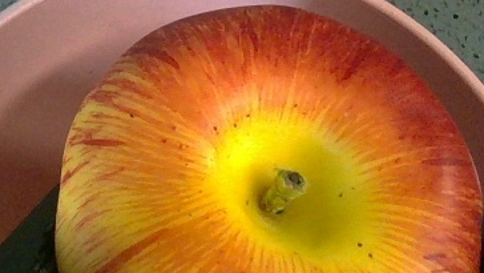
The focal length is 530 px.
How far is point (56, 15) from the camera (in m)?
0.12
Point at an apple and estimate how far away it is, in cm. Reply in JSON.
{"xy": [270, 207], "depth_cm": 7.4}
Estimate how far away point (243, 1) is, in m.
0.13
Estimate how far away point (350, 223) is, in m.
0.07
